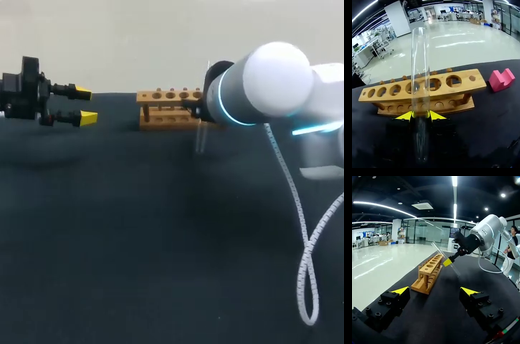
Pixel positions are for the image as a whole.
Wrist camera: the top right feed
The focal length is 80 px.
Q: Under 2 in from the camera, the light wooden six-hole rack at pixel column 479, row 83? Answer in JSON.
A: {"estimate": false}
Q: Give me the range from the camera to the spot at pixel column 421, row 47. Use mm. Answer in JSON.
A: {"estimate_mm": 90}
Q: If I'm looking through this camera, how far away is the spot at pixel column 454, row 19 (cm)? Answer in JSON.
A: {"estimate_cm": 447.8}
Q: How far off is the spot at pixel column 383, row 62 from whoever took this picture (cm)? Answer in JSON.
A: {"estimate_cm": 214.9}
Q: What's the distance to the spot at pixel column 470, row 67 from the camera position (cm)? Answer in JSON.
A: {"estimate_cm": 23.8}
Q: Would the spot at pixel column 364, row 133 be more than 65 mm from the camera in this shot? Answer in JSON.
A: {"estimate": true}
